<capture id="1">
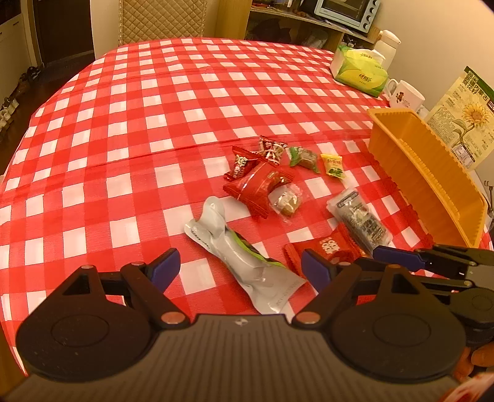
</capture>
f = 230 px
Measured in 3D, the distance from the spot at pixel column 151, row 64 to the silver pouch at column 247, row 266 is 43.0 centimetres.
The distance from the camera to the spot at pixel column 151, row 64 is 39.1 centimetres.
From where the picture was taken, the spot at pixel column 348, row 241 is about 20.7 centimetres away.
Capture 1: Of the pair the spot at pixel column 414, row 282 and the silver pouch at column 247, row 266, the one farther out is the silver pouch at column 247, row 266.
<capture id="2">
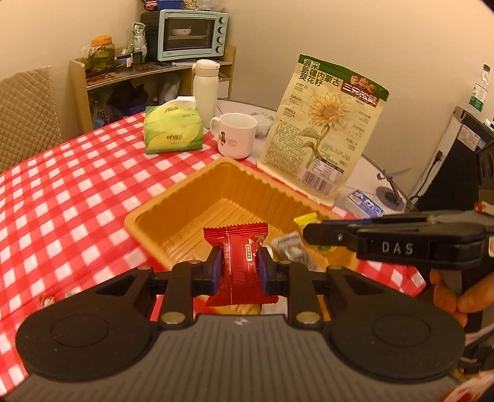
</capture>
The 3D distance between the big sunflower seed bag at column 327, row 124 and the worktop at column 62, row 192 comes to 54.7 centimetres.
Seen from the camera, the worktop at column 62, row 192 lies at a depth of 36.6 centimetres.
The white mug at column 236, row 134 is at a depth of 46.9 centimetres.
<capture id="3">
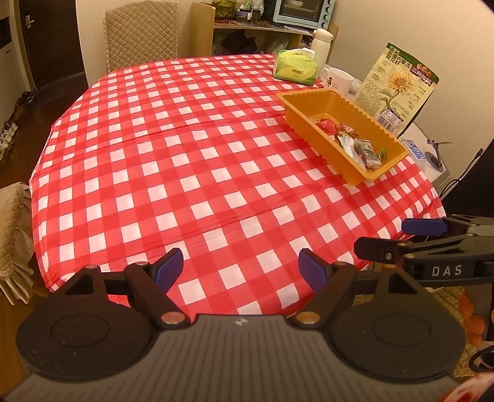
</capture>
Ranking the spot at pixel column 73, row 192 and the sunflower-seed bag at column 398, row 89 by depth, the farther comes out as the sunflower-seed bag at column 398, row 89.
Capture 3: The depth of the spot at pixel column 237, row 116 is 49.9 centimetres.
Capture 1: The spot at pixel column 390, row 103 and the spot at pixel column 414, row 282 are 60.6 centimetres apart.
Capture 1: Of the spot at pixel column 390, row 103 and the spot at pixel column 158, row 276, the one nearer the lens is the spot at pixel column 158, row 276.
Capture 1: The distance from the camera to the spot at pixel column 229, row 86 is 37.4 centimetres.
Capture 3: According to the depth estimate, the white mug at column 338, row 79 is 59.4 centimetres from the camera.
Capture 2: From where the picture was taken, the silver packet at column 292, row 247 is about 32.8 centimetres away.
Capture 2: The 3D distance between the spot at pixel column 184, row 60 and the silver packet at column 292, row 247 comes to 121.3 centimetres.
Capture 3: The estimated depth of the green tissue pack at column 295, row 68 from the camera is 63.1 centimetres.
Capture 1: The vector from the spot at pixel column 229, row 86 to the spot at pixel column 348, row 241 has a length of 31.5 centimetres.
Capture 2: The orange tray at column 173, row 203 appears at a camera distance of 32.4 centimetres.
